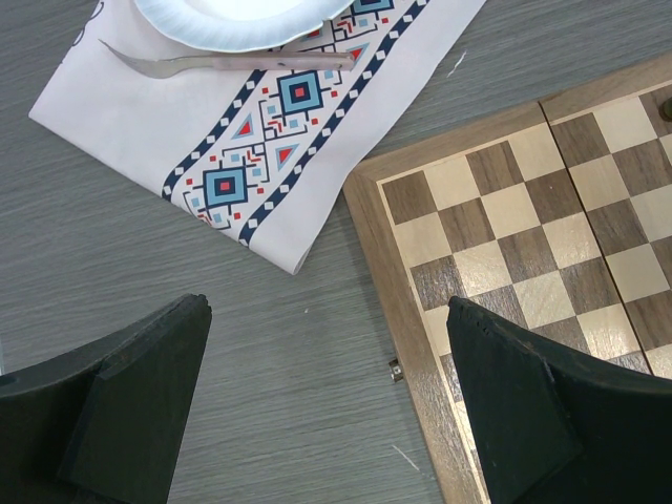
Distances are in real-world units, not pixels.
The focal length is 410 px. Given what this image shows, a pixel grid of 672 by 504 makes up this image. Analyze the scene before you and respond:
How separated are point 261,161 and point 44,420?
27.5 cm

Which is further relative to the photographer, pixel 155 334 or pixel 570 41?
pixel 570 41

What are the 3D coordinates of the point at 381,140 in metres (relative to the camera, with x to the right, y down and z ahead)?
(0.034, -0.086, 0.312)

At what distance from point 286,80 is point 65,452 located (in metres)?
0.311

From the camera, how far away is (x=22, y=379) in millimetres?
73

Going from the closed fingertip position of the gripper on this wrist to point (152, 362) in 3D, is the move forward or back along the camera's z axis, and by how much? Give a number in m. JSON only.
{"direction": "back", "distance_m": 0.047}

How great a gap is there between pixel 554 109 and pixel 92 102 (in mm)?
362

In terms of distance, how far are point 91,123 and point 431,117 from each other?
28.0cm

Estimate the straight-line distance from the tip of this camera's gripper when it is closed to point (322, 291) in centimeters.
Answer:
15.9

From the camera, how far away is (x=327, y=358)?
302 mm

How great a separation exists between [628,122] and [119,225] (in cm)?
38.2

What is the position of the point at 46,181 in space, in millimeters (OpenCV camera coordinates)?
(-254, -64, 356)

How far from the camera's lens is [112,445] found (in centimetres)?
8.4

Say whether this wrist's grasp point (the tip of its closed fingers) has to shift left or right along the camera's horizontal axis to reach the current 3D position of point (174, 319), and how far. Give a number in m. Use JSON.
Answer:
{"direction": "left", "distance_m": 0.043}

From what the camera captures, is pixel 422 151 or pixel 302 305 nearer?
pixel 422 151

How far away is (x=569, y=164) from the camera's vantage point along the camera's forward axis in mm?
266

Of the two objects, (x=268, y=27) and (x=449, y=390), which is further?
(x=268, y=27)

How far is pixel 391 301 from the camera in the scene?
27.7 cm

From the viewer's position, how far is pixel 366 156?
0.311 metres

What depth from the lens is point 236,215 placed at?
0.308 metres

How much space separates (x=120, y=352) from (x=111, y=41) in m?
0.354

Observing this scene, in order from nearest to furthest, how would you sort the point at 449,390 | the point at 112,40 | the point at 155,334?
1. the point at 155,334
2. the point at 449,390
3. the point at 112,40

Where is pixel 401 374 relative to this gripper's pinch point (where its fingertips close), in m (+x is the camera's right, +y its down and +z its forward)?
(0.047, 0.062, 0.127)

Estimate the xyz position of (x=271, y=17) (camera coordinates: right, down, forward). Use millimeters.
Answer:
(-50, -180, 310)

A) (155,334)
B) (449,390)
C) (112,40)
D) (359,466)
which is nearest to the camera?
(155,334)

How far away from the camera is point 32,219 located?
355 millimetres

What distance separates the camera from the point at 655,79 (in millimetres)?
264
